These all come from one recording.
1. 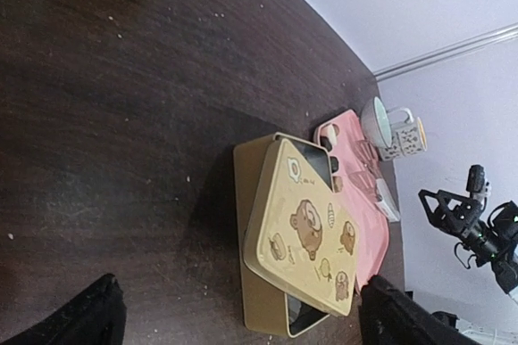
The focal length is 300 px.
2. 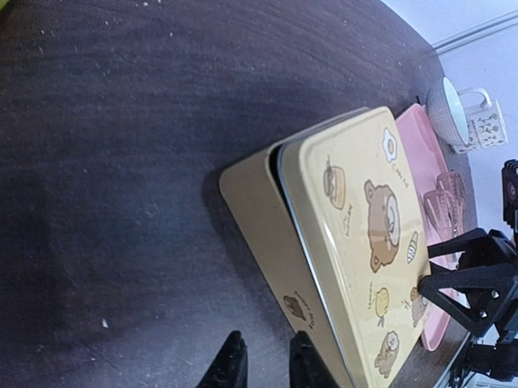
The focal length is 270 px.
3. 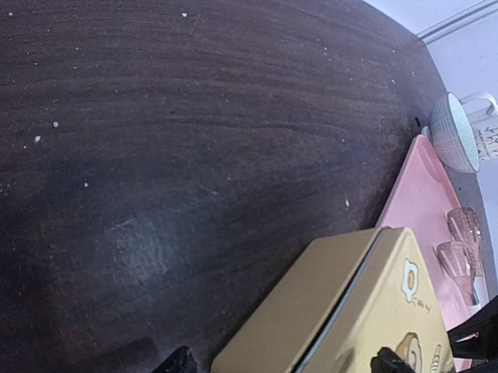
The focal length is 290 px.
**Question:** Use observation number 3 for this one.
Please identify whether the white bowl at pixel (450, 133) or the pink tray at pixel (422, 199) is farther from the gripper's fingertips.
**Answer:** The white bowl

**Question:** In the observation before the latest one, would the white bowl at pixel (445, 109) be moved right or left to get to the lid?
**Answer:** Left

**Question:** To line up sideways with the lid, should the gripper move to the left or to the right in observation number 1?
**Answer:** Right

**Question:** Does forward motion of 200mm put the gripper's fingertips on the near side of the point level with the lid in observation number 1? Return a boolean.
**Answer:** False

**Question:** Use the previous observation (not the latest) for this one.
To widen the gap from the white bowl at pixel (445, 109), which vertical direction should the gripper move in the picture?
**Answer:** Down

